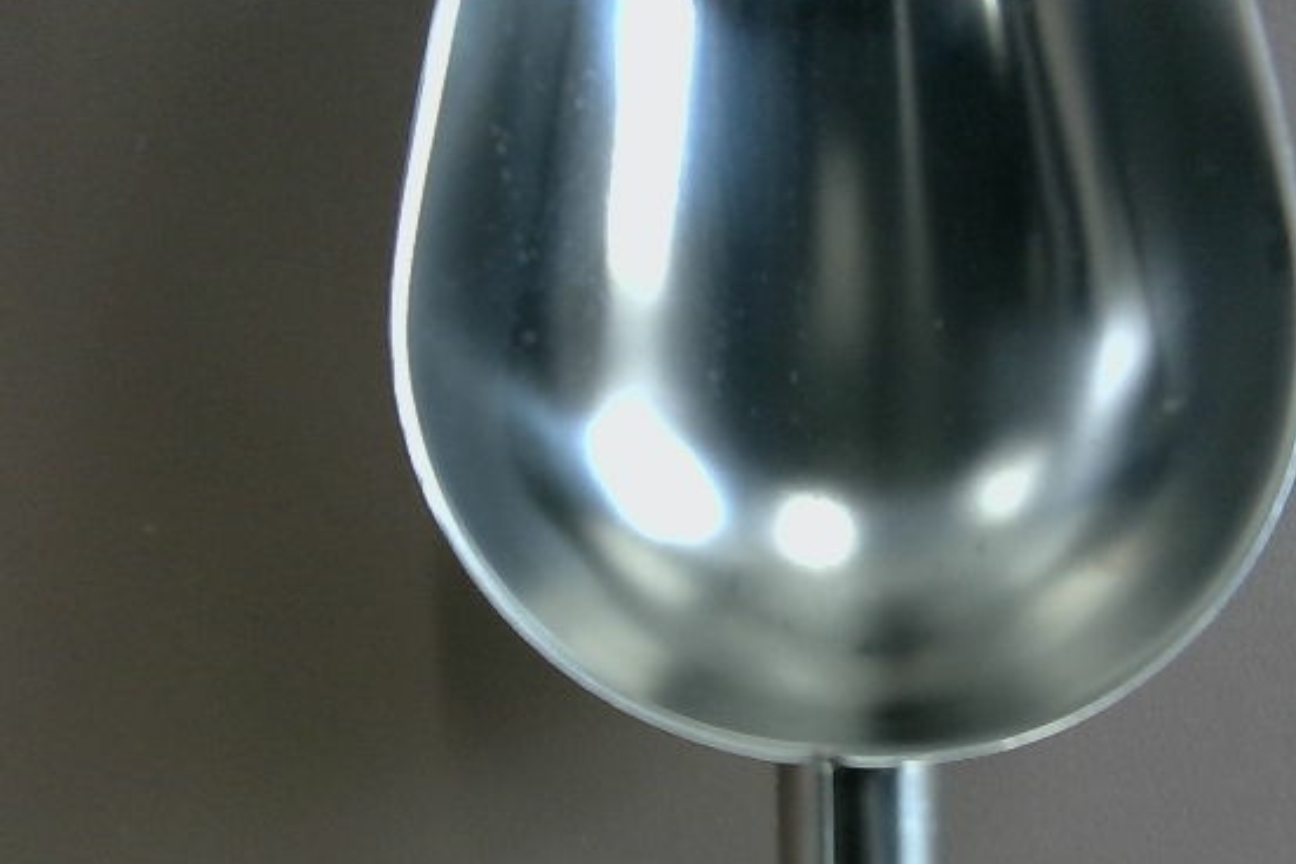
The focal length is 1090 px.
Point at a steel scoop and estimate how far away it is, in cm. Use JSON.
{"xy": [853, 313], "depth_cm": 13.4}
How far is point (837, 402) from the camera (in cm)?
13.3
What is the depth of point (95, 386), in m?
0.17
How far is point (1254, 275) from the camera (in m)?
0.14
